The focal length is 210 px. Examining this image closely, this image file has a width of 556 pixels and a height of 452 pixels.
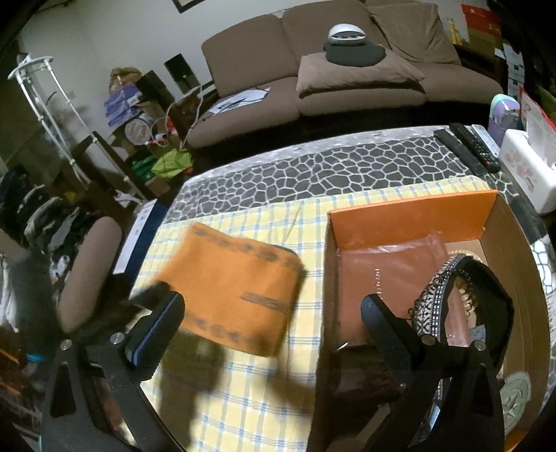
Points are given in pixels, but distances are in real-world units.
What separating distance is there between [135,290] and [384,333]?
1.623 ft

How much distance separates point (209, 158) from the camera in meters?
1.107

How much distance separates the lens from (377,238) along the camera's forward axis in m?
0.243

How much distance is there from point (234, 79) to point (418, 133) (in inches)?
51.50

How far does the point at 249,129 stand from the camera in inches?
36.10

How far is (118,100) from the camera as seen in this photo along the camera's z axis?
44.73 inches

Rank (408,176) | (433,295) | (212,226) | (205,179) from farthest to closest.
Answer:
(205,179), (212,226), (408,176), (433,295)

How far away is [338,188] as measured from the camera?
0.373 meters

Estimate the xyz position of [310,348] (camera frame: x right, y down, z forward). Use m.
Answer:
(0.046, 0.143, 0.230)

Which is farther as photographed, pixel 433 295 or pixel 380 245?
pixel 380 245

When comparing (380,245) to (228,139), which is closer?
(380,245)

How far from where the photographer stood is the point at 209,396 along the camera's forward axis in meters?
0.220

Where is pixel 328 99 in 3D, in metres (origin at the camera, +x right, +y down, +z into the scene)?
(0.232, -0.547, 0.749)

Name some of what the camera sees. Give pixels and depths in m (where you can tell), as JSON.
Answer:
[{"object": "grey patterned cloth", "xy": [348, 163], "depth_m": 0.405}, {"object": "white tissue box", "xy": [528, 167]}, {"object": "black patterned headband", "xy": [465, 275]}, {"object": "brown sofa", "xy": [348, 70], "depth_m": 0.643}, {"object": "orange cardboard box", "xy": [410, 212], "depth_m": 0.205}, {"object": "chair", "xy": [90, 268], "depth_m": 0.624}]

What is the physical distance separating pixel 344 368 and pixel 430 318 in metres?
0.088

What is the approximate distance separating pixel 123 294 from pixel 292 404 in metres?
0.820

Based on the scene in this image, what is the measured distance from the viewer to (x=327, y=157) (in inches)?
17.33

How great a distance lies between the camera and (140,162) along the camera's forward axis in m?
1.426
